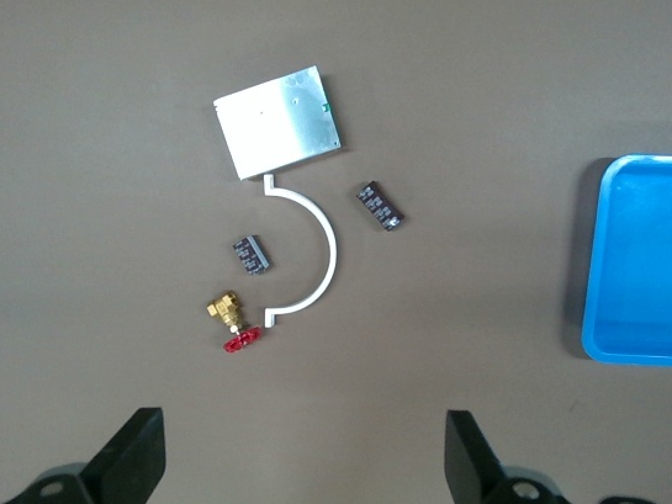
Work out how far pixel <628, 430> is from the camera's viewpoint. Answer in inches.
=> I'd say 25.6 inches.
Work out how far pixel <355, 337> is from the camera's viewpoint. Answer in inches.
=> I'd say 25.4 inches.
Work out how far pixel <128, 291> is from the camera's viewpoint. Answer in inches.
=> I'd say 25.5 inches.
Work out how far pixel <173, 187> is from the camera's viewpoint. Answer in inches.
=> I'd say 24.5 inches.
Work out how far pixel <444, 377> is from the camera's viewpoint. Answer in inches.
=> I'd say 25.6 inches.
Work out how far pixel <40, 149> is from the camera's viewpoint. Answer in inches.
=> I'd say 24.5 inches.
